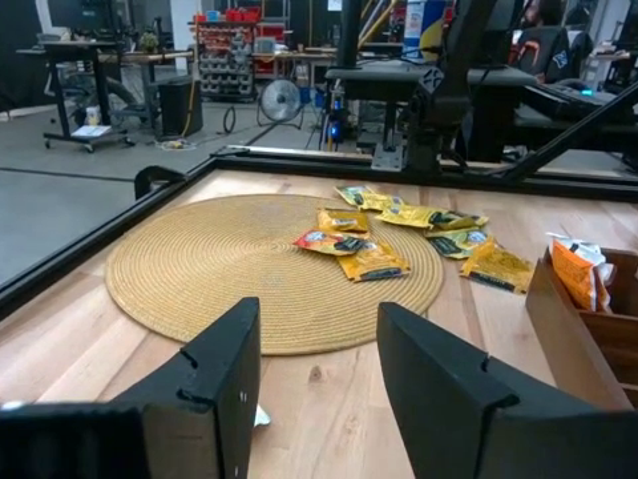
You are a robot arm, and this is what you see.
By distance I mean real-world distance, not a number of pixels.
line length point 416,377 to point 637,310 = 36.2 cm
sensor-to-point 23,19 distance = 344.6 cm
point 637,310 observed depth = 35.8 cm
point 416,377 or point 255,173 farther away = Point 255,173
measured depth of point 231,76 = 375.2 cm
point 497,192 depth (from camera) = 65.8 cm
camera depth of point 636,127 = 75.1 cm
